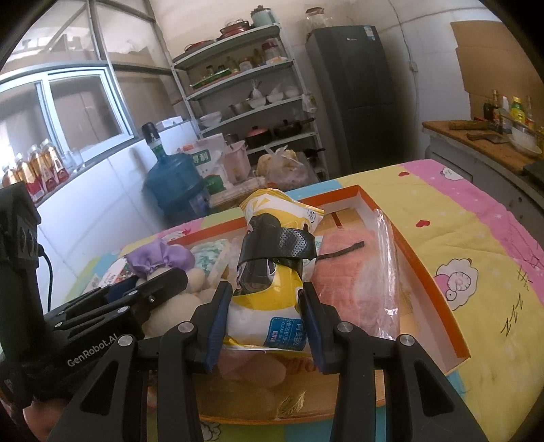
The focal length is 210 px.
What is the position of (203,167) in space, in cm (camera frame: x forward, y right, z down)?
(117.8, -38.4, -39.6)

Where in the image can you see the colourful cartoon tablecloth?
(476, 258)

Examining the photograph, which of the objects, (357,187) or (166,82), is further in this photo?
(166,82)

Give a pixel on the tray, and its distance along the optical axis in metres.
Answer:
[420,273], 0.127 metres

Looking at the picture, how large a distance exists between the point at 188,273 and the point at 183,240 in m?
0.137

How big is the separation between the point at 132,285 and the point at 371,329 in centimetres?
18.9

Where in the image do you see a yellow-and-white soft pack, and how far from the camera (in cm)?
[269,272], 10.2 cm

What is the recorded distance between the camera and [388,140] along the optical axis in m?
1.454

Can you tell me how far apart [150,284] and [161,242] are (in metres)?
0.050

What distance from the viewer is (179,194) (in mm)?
903

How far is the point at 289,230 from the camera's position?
0.384 ft

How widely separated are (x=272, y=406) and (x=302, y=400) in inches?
0.87

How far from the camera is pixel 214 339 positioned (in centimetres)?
7.5

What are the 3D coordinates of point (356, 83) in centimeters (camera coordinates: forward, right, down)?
(119.9, 67.6, -114.8)

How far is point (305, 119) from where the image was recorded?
5.849ft

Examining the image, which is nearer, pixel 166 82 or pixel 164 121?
pixel 164 121

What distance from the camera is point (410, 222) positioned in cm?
20.4

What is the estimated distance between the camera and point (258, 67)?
132.0 centimetres

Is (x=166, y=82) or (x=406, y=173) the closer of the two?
(x=406, y=173)

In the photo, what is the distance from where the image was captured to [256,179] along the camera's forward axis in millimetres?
946
